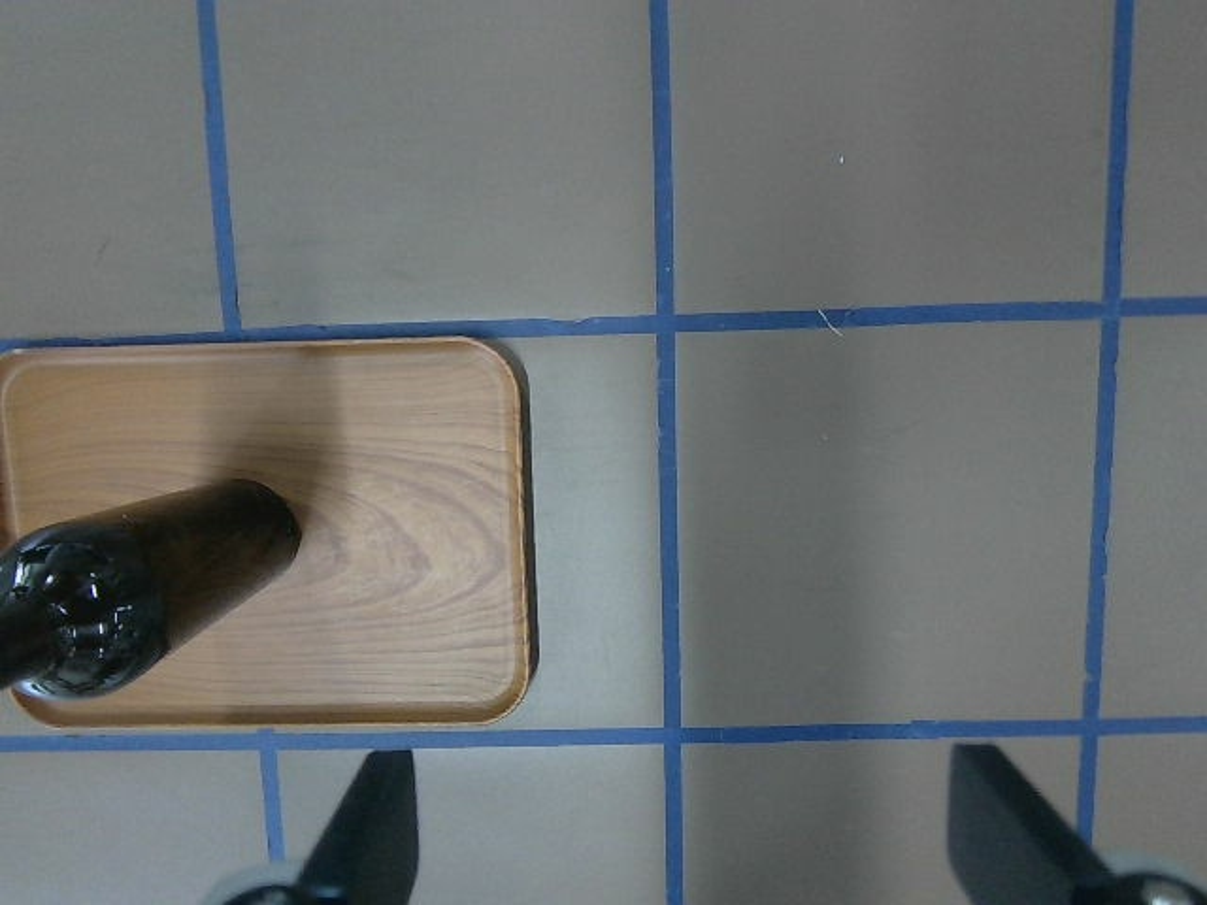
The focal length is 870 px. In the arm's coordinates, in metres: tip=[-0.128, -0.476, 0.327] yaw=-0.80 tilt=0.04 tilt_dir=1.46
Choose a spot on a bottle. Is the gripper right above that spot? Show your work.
Bottle: at (132, 575)
Where the gripper would land: (649, 506)
Offset right in the image ≈ -0.210 m
Offset up in the image ≈ -0.002 m
Image right, in the arm's axes = (cos(yaw), sin(yaw)) = (cos(-0.80), sin(-0.80)) = (0.697, -0.717)
Image up, in the arm's axes = (-sin(yaw), cos(yaw)) = (0.717, 0.697)
Move = offset right * image right + offset up * image up = -0.210 * (0.697, -0.717) + (-0.002) * (0.717, 0.697) = (-0.148, 0.149) m
New position = tip + move = (-0.128, -0.476) + (-0.148, 0.149) = (-0.276, -0.327) m
Length of the move = sqrt((-0.148)^2 + 0.149^2) = 0.210 m
Lined up (within 0.02 m)? 0.210 >= 0.02, so no
